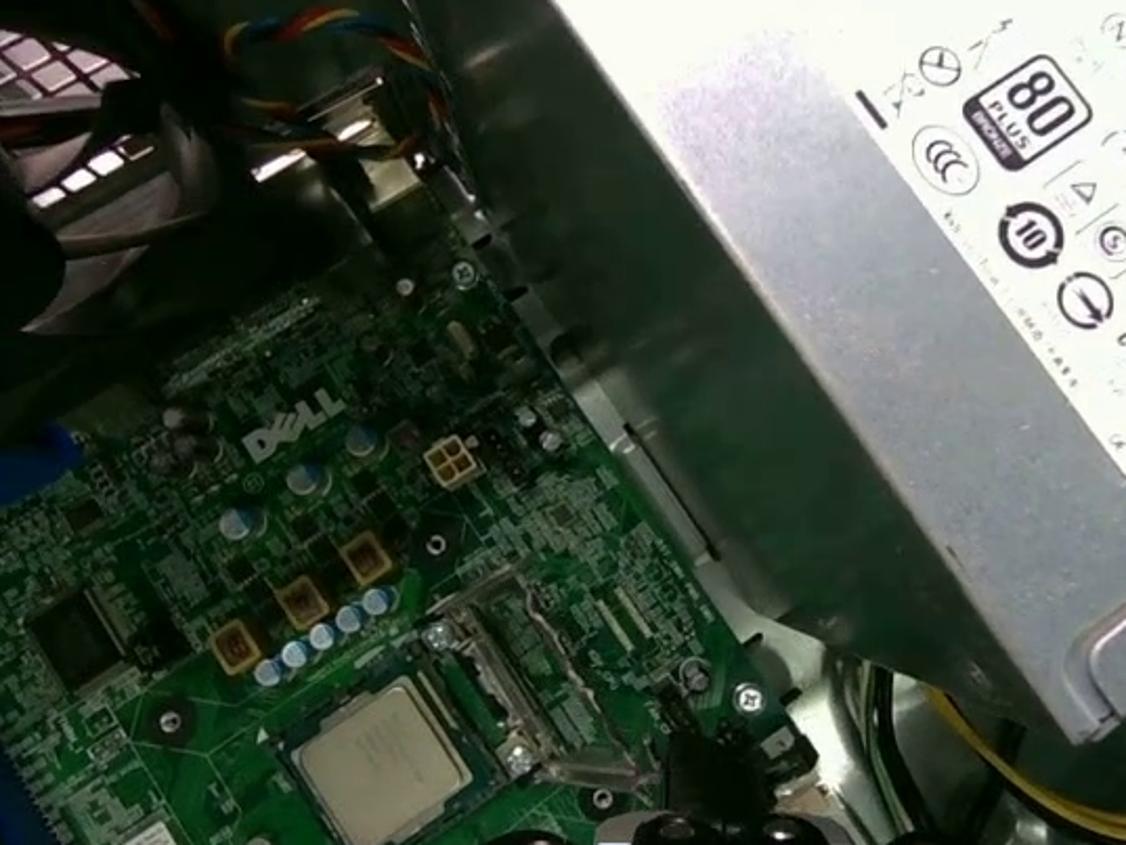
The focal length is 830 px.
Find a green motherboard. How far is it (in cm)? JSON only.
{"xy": [347, 619], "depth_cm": 19.7}
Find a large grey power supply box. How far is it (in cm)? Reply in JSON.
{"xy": [923, 217], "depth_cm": 8.1}
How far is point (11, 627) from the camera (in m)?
0.199
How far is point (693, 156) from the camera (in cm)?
8.0
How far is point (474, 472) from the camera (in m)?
0.206
